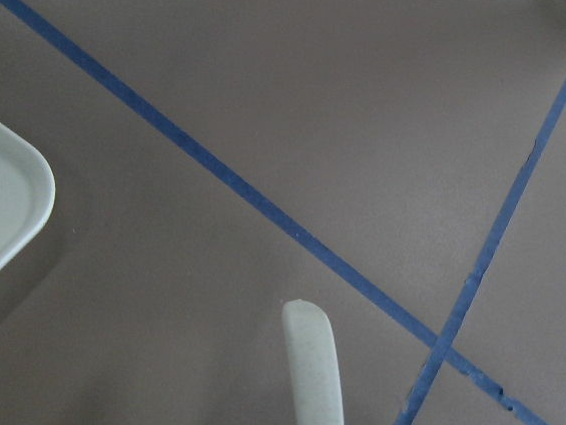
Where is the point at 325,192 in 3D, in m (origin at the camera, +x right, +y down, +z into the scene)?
(0.027, -0.012, 0.296)

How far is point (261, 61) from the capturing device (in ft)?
1.037

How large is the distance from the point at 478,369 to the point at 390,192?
12.4 centimetres

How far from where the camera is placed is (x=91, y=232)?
0.815 feet

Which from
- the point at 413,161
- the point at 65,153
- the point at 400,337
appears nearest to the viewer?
the point at 65,153

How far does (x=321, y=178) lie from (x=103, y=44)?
0.514 ft

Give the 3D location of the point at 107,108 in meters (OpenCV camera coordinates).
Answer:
(-0.102, -0.060, 0.274)

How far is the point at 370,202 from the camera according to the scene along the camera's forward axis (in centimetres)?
30.4

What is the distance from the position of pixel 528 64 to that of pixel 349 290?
268 mm

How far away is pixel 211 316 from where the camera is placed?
0.251 meters

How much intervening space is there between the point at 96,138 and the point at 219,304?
11.7cm

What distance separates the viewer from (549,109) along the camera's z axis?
1.261 ft

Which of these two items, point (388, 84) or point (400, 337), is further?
point (388, 84)

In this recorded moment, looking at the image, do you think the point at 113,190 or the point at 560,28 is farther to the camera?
the point at 560,28

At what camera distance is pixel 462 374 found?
0.281m

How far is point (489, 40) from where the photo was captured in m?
0.391

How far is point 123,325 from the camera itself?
0.780 feet

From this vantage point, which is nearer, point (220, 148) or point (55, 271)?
point (55, 271)

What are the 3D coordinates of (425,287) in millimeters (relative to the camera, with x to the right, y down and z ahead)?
(90, 47, 294)

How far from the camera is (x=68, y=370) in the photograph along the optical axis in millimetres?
224

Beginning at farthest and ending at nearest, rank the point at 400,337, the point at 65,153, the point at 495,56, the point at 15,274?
1. the point at 495,56
2. the point at 400,337
3. the point at 65,153
4. the point at 15,274

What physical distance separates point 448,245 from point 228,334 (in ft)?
0.519

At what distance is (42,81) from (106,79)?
0.113 feet
